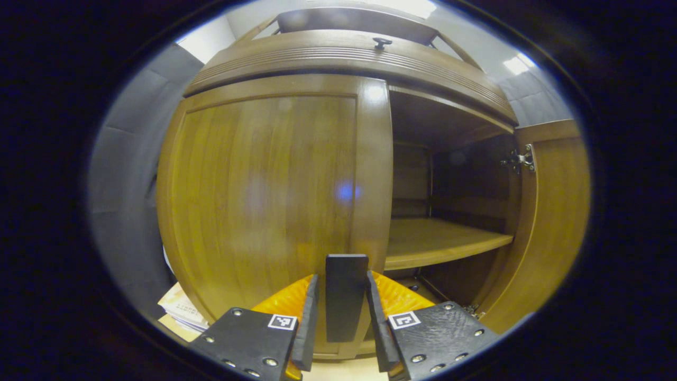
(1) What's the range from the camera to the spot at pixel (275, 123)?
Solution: 143 millimeters.
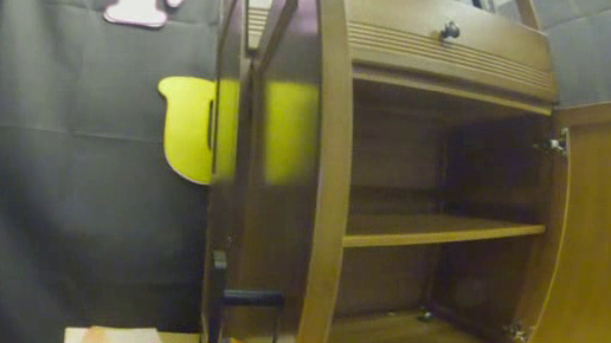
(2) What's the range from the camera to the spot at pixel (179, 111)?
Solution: 956 millimeters.
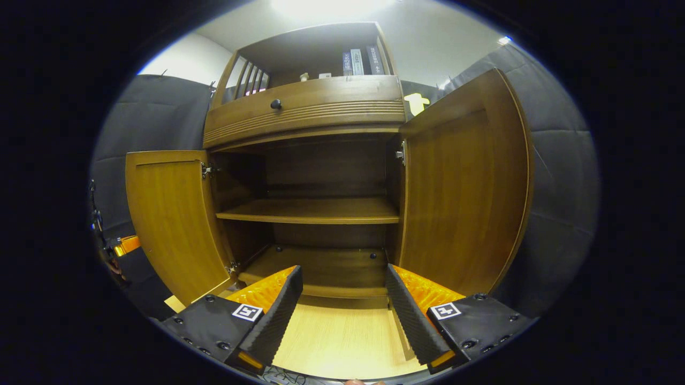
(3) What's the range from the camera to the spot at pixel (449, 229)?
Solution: 166 millimeters.
